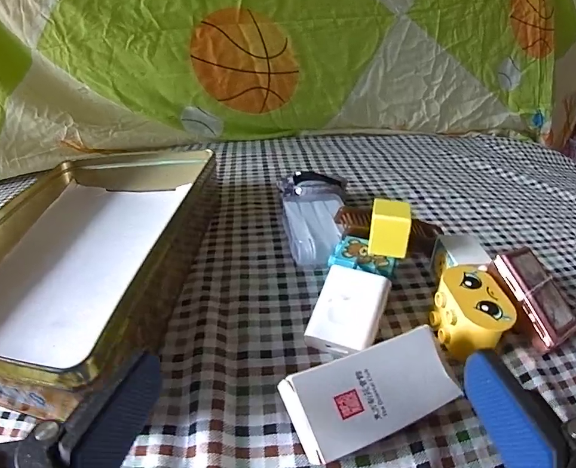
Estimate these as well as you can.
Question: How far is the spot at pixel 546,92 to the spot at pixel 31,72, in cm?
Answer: Just about 91.6 cm.

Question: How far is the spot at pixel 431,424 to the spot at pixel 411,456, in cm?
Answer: Just about 2.2 cm.

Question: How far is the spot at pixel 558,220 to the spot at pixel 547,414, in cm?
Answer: Just about 38.7 cm.

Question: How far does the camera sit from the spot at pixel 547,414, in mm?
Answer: It's 63 mm away.

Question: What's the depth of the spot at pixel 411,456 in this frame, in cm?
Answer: Looks like 14.0 cm.

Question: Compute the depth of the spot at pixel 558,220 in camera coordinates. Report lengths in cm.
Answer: Around 34.5 cm.

